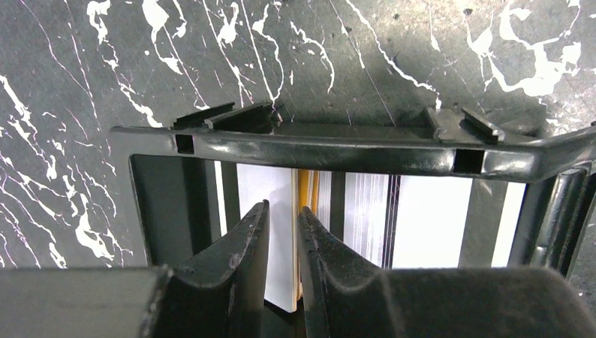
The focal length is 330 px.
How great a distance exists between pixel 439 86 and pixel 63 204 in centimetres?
28.6

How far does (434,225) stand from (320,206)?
5.4cm

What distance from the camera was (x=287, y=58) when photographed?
171 millimetres

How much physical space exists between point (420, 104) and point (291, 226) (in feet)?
0.291

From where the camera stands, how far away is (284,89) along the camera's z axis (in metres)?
0.176

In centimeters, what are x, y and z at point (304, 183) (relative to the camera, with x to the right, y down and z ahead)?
(0.3, 0.7, 16.2)

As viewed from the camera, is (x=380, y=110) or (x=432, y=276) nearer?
(x=432, y=276)

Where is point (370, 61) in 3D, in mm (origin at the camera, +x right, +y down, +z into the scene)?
(35, -52, 160)

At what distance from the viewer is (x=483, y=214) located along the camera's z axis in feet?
0.472

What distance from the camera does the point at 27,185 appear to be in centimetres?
26.2

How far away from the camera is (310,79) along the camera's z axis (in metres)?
0.171

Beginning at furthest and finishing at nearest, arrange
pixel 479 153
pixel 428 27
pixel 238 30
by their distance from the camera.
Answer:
pixel 238 30 > pixel 428 27 > pixel 479 153

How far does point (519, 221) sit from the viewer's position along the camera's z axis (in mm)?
134

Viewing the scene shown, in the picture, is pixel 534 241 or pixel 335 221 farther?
pixel 335 221

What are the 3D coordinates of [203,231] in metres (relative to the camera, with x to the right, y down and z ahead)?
(-0.051, 0.034, 0.174)

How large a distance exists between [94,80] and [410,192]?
0.683ft

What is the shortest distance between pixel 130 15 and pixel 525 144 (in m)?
0.207

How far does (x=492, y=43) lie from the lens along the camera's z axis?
14.4 cm

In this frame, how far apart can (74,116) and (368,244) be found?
217 mm

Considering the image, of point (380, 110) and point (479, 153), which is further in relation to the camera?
point (380, 110)

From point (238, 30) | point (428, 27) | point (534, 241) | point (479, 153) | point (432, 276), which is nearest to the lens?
point (432, 276)

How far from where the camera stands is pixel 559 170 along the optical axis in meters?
0.091

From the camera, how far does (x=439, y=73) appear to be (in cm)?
15.3
